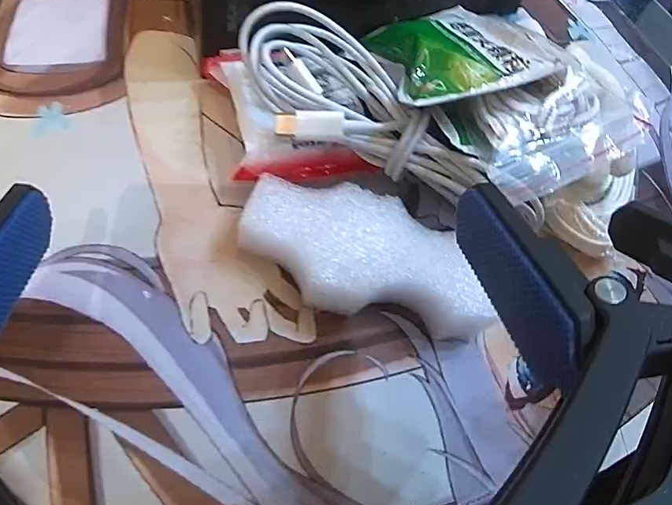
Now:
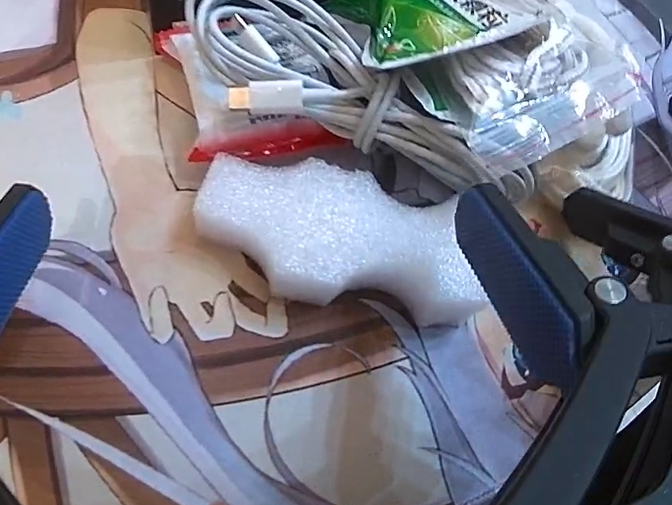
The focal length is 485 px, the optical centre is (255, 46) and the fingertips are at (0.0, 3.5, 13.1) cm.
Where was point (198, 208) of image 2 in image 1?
[243, 223]
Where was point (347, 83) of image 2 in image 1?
[382, 116]
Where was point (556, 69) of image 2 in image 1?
[570, 112]
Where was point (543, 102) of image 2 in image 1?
[557, 142]
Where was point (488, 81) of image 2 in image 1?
[509, 120]
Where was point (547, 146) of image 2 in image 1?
[558, 181]
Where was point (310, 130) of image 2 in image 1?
[346, 157]
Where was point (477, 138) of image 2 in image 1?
[496, 171]
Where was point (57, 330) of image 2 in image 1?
[102, 328]
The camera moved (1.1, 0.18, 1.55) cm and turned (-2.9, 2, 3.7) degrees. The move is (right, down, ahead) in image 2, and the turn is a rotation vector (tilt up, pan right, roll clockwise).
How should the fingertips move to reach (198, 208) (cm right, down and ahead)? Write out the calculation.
In image 1: (243, 223)
Lens distortion: small
Corrected for the turn = (243, 223) rotated by (2.9, -2, -3.7) degrees = (237, 197)
Parallax in x = 237 - 198 = 39 px
Pixels from centre = 237 - 255 = -18 px
Depth = (focal length * move right - pixels from centre * move ahead) / parallax = (485 * 1.1 - (-18) * 1.55) / 39 = (533.5 - (-27.9)) / 39 = 561.4 / 39 = 14.4 cm
Right of the camera ~ -1.8 cm
Down from the camera ~ 5.0 cm
From the fingertips = (right, down, depth) - fingertips = (-1.8, 5.0, 14.4) - (0.0, 3.5, 13.1) = (-1.8, 1.5, 1.3) cm
Is that point where the fingertips would close? no
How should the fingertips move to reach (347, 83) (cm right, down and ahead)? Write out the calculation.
In image 1: (382, 116)
Lens distortion: too large to triangulate
Depth by eye ~ 15.7 cm
Right of the camera = (x - centre x) * depth / focal length = (347 - 255) * 15.7 / 485 = 3.0 cm
Down from the camera = (y - centre y) * depth / focal length = (83 - 46) * 15.7 / 485 = 1.2 cm
From the fingertips = (right, down, depth) - fingertips = (3.0, 1.2, 15.7) - (0.0, 3.5, 13.1) = (3.0, -2.3, 2.6) cm
Is that point where the fingertips would close? no
